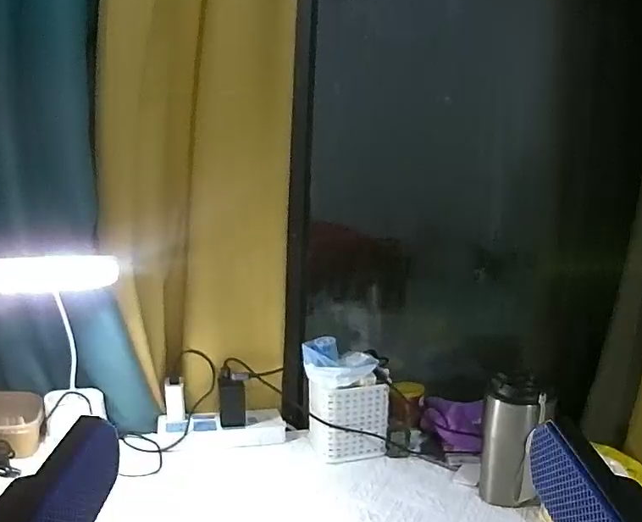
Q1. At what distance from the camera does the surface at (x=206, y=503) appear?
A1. approximately 23.1 inches

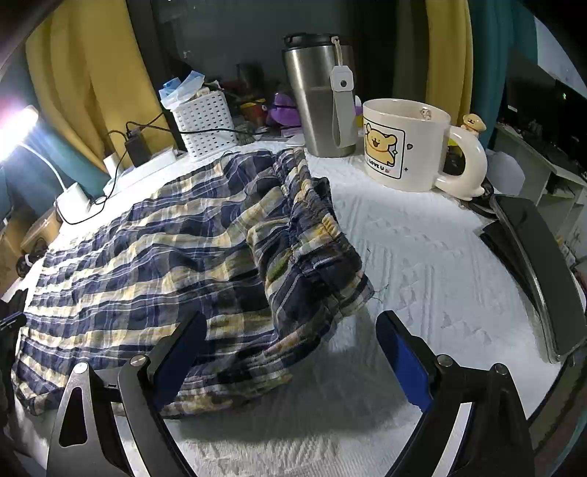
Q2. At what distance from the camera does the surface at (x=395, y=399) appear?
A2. approximately 3.8 inches

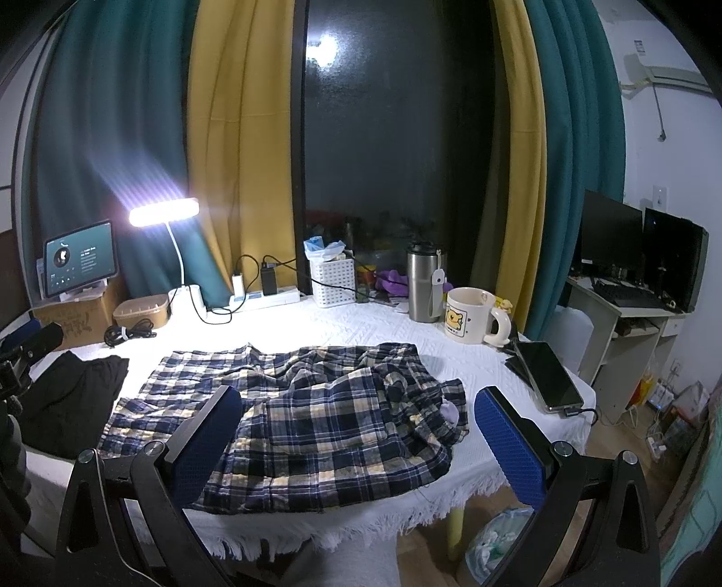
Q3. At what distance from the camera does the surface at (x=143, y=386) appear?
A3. approximately 14.4 inches

